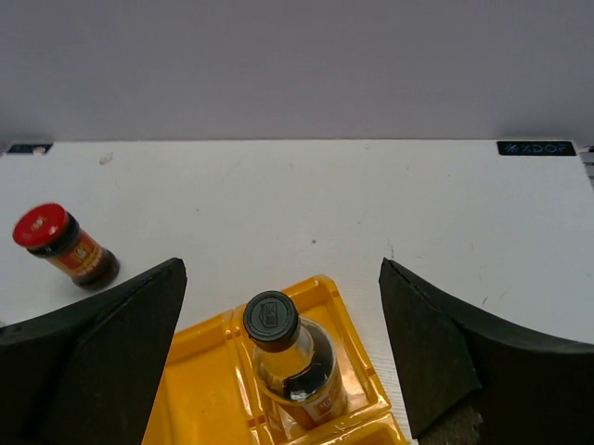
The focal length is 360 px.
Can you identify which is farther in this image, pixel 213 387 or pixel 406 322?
pixel 213 387

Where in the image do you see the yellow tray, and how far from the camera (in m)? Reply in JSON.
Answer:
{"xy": [199, 371], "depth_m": 0.443}

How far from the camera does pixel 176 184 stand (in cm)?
64.3

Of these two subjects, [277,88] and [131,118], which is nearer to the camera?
[277,88]

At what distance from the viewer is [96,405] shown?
0.274 feet

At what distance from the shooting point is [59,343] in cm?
7.0

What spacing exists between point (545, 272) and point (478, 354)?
47.2 centimetres

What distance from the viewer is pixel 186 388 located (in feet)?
1.420

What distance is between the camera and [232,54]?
549 mm

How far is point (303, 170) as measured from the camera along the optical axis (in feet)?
2.018

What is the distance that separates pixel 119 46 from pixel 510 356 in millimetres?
677

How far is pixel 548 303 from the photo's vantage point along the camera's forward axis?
0.428 m

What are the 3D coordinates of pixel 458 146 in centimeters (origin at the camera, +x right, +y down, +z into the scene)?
(26.4, -13.3, 59.4)

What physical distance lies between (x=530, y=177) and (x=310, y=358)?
0.470m

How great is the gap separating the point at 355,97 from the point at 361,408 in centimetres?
44.8

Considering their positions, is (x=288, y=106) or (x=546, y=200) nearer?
(x=546, y=200)

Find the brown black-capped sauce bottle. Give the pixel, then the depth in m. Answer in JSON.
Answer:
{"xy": [288, 362], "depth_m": 0.242}

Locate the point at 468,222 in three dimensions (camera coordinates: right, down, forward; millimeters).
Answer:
(241, -8, 510)

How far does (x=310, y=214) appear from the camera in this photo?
0.560m
